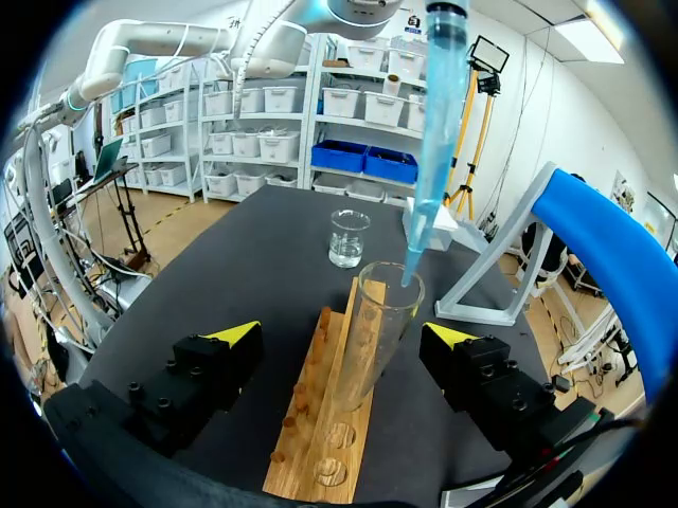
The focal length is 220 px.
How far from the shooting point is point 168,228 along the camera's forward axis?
65.58 inches

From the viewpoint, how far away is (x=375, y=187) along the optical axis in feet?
6.544

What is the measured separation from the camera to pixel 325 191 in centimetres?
190.7

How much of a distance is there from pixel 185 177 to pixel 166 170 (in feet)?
1.077

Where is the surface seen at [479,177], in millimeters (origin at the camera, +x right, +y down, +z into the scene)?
(1436, -740, 1967)

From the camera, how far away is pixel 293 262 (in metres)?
0.385

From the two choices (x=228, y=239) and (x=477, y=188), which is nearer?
(x=228, y=239)

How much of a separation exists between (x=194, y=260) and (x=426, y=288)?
0.422 metres

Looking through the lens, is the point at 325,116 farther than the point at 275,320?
Yes

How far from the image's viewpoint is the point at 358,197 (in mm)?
1832

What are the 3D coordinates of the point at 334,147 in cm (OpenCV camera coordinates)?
(-9.1, -97.2, 203.2)

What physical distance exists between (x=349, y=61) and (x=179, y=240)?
6.678 feet

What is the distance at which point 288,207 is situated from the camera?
21.82 inches

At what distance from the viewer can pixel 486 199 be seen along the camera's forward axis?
81.63 inches

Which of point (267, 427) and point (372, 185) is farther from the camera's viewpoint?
point (372, 185)

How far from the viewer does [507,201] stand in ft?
6.636

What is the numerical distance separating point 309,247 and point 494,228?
2565mm
